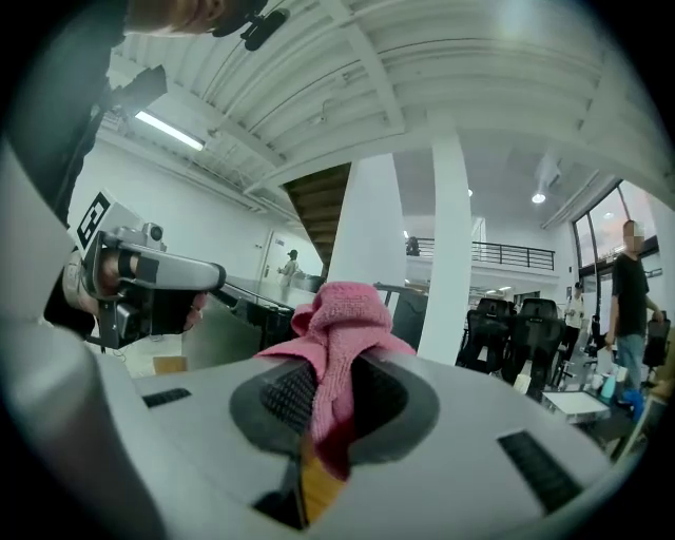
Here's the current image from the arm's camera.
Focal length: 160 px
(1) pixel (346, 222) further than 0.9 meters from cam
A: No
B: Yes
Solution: B
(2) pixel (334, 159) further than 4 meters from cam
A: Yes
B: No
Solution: B
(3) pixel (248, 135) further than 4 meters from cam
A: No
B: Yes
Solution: A
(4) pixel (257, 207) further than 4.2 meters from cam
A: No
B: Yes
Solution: A
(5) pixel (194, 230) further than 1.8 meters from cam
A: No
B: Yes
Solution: B
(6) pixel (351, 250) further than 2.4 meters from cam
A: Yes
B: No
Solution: B
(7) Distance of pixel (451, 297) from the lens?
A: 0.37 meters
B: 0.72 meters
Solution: B
